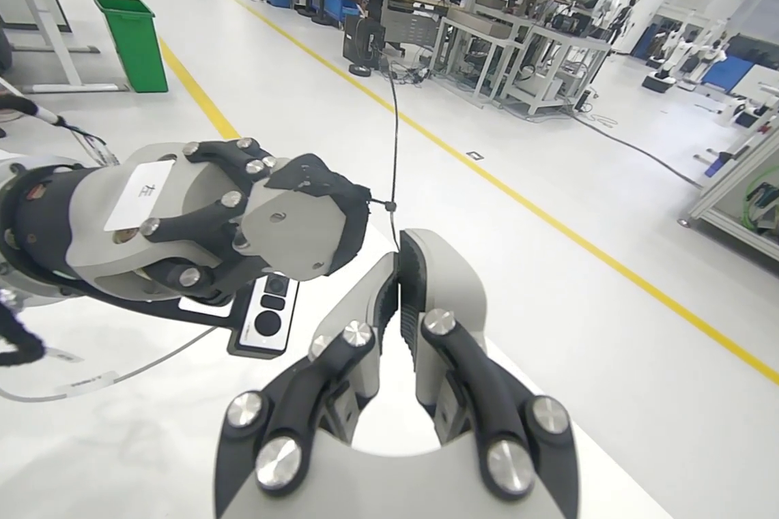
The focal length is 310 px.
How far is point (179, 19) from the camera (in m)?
3.156
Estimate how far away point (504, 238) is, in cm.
185.5
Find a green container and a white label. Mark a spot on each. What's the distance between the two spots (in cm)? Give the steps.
Green container: at (129, 18), depth: about 176.3 cm
White label: at (138, 198), depth: about 13.4 cm
Difference across the image: about 194.6 cm
Depth difference = 176.3 - 13.4 = 162.9 cm
Straight-line distance = sqrt(difference across the image^2 + depth difference^2) = sqrt(194.6^2 + 162.9^2) = 253.8 cm
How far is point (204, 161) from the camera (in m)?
0.142
